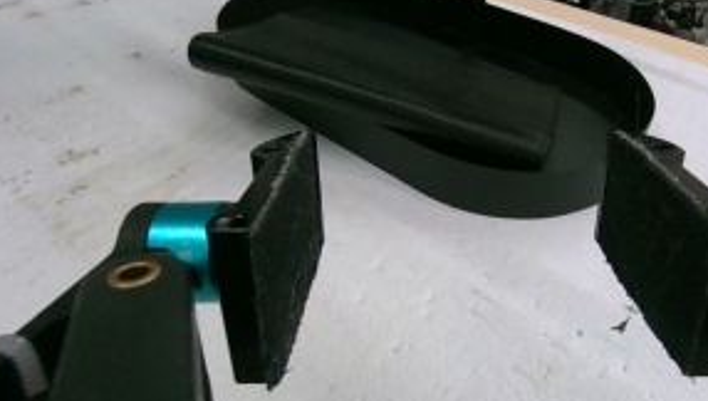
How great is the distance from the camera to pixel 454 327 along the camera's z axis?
8.33 inches

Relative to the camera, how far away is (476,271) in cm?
23.2

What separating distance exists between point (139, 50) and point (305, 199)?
1.144 ft

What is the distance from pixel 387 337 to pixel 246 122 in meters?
0.17

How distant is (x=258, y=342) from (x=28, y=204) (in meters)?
0.25

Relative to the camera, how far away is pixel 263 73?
27.3 centimetres

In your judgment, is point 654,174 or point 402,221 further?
point 402,221

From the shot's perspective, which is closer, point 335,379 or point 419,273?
point 335,379

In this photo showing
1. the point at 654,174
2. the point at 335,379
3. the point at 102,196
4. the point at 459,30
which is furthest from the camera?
the point at 459,30

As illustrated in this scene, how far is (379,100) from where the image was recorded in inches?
10.13

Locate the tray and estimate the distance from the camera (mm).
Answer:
[597, 70], 319 mm

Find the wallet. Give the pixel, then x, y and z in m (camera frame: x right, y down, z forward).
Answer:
[389,70], at (0.020, -0.069, 0.287)

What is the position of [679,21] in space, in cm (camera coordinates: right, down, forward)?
(111.7, -61.9, 172.1)

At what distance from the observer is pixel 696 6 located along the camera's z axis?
172.1cm

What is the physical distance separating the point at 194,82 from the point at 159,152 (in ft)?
0.24

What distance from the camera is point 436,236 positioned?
0.817 feet

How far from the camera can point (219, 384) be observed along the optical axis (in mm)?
203

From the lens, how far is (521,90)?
11.69 inches

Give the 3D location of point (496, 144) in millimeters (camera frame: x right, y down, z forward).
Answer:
(66, -26, 241)
